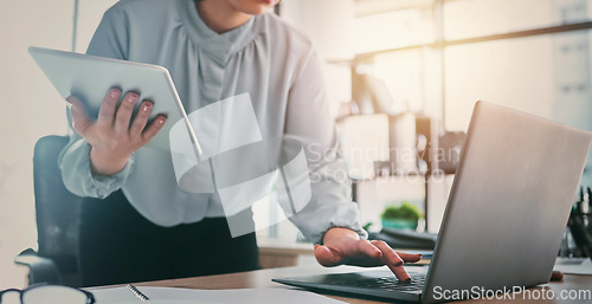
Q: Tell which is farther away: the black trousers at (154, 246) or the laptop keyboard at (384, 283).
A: black trousers
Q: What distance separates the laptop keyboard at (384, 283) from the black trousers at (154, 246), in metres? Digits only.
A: 0.655
